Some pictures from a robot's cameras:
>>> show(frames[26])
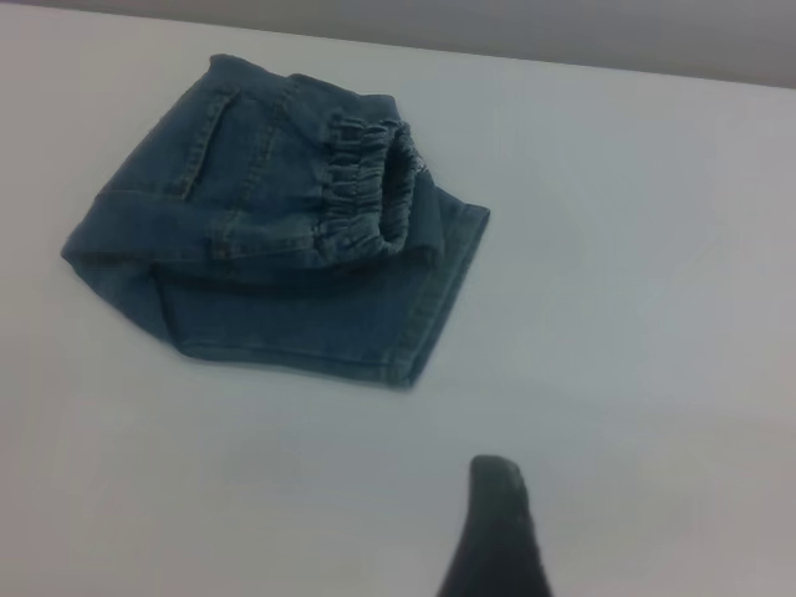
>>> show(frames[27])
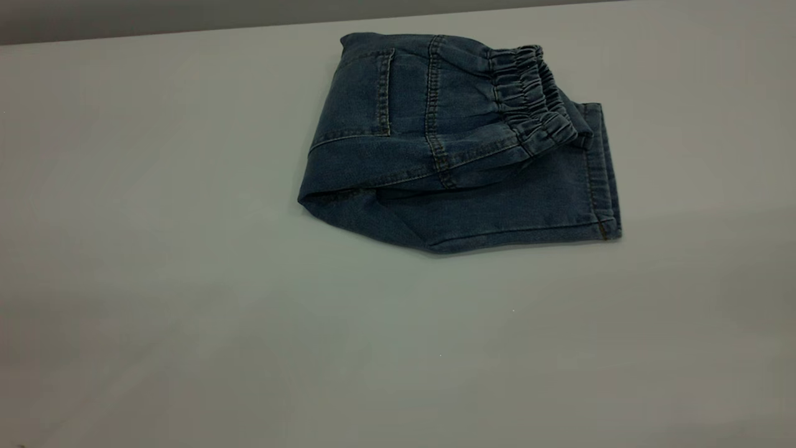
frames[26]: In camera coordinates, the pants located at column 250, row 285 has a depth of five hundred forty-five millimetres.
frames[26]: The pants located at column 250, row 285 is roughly two hundred eighty millimetres across.
